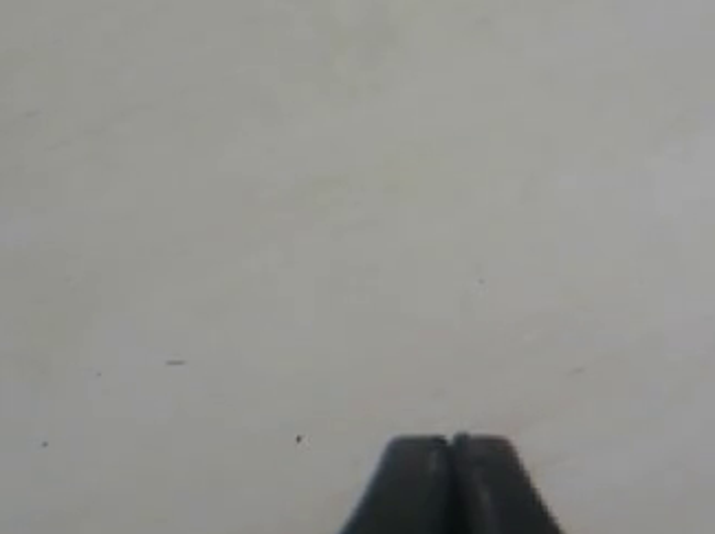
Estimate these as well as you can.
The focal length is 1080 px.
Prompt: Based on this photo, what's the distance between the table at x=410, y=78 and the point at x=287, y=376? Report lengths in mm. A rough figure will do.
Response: 99

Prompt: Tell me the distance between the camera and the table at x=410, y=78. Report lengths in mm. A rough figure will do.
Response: 312

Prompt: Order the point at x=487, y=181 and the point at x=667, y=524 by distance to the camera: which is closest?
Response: point at x=667, y=524

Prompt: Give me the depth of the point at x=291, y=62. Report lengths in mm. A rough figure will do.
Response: 313

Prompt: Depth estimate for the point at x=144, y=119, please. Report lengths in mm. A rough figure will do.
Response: 302

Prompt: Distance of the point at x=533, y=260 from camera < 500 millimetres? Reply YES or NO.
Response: YES.

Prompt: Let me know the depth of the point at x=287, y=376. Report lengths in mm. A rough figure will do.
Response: 267

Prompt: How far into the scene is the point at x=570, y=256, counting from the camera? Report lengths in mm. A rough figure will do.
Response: 285

